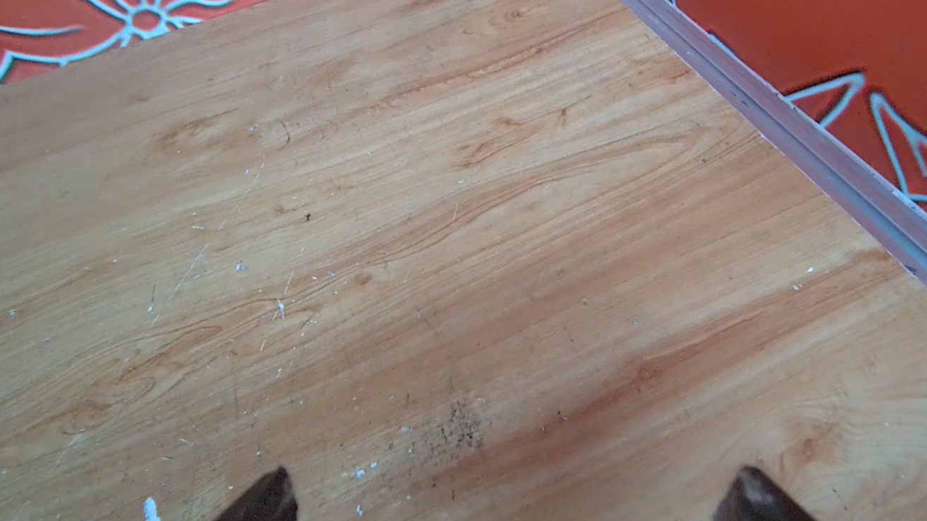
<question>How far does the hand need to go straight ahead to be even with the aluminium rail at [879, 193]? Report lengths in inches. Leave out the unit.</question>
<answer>9.3</answer>
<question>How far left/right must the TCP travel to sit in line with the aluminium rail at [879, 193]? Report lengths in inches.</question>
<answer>right: 10.1</answer>
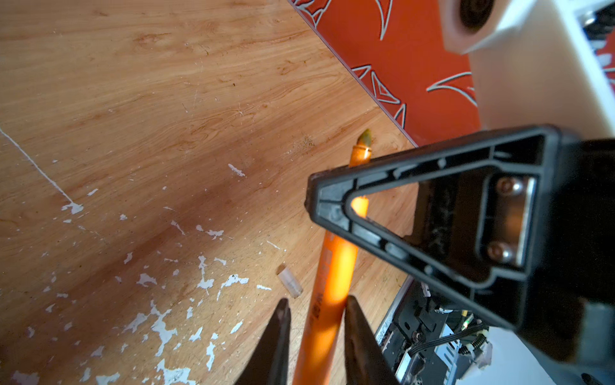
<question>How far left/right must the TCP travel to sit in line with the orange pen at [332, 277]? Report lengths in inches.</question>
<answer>right: 0.3</answer>
